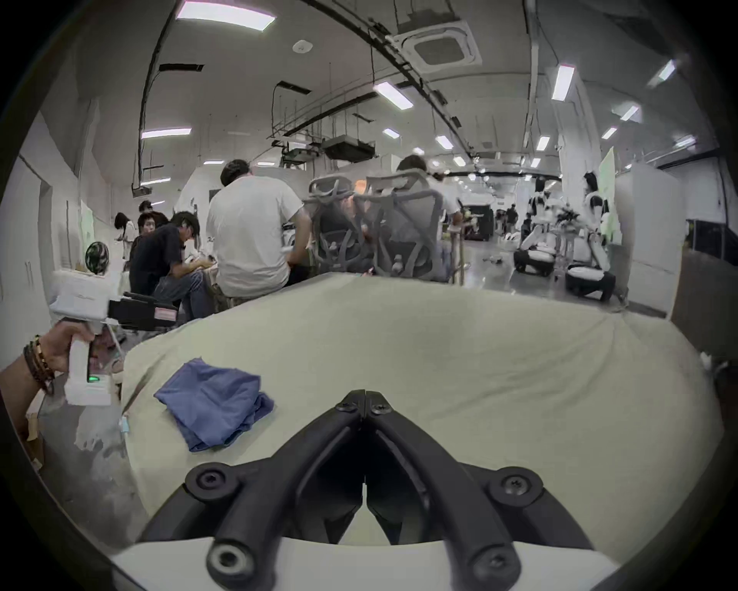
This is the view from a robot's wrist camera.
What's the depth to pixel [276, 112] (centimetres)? 494.9
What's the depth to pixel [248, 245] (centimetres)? 92.0
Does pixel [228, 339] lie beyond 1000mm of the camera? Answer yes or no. no
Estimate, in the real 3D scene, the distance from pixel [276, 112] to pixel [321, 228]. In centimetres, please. 677.2
